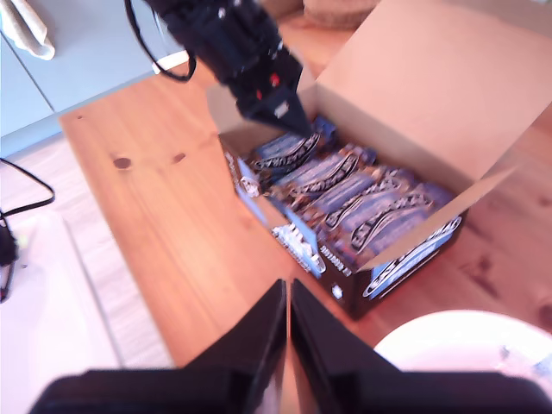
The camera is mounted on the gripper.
Would you say point (360,216) sits under 750 millimetres away from the camera? Yes or no?
=> Yes.
What distance is there between point (360,216) and point (230,198)? Tell me briefly.
=> Straight-line distance, point (360,216) to point (230,198): 188 millimetres.
Which is closest to the camera between point (382,141) and point (256,45)? Answer in a sentence.
=> Between point (382,141) and point (256,45), the lens is nearest to point (256,45).
Point (16,43) — depth? Answer in a sentence.
=> The depth of point (16,43) is 1569 millimetres.
How far would I have to move to get from point (382,141) to point (256,45) in a straight line? Answer in a sentence.
=> The straight-line distance between point (382,141) and point (256,45) is 195 millimetres.
How far does point (406,200) sit from point (16,43)? Answer in a sentence.
=> The distance of point (16,43) from point (406,200) is about 1816 millimetres.
Compare the depth of point (406,200) and point (230,198). Which is farther? Answer in a sentence.
=> Of point (406,200) and point (230,198), the one sitting further away is point (230,198).
